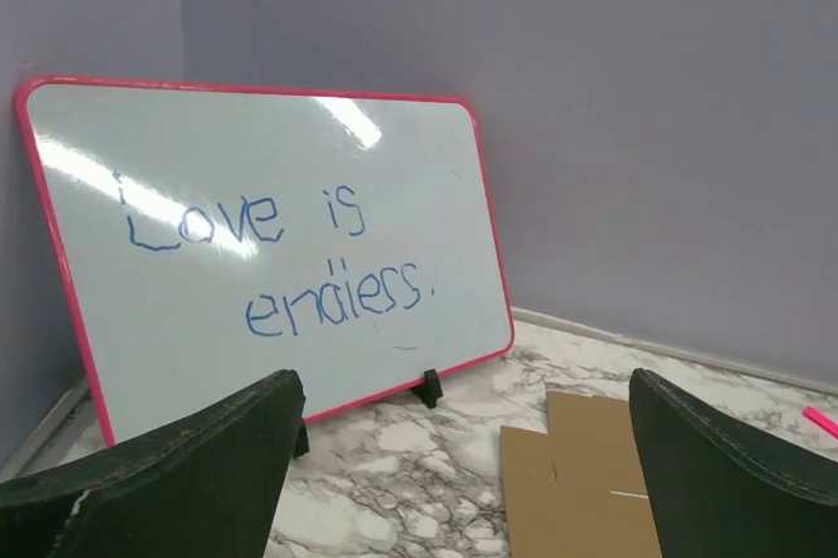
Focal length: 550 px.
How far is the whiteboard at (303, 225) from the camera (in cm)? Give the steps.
True span ≈ 40.9 cm
Edge pixels: (62, 270), (486, 192)
Span in the image = √((486 − 62)² + (270 − 192)²) = 431 px
Distance from the camera = focal length × true span ÷ span in the image = 550 × 40.9 ÷ 431 = 52.2 cm
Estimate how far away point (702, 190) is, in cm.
70.7
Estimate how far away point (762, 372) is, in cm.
86.2
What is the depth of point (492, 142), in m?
0.665
